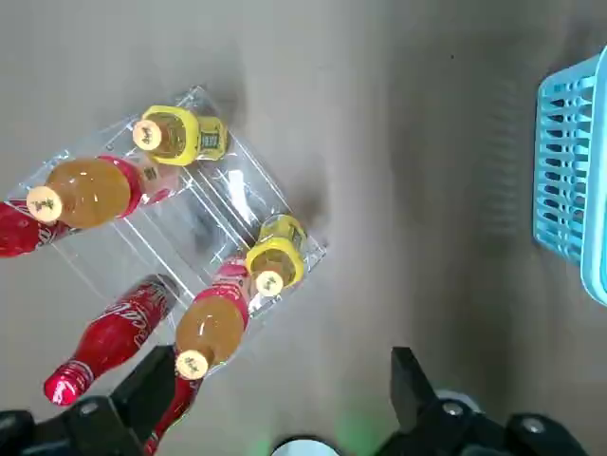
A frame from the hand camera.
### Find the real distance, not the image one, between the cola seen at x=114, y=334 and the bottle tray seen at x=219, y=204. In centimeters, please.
28.7cm

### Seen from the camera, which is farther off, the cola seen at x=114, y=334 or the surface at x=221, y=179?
the surface at x=221, y=179

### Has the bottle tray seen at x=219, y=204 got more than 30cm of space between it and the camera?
yes

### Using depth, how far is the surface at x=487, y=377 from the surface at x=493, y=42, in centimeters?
54.6cm

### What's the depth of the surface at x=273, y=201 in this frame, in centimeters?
58.0cm

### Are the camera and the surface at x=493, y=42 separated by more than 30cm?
yes

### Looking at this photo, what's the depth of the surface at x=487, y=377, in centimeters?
64.8cm

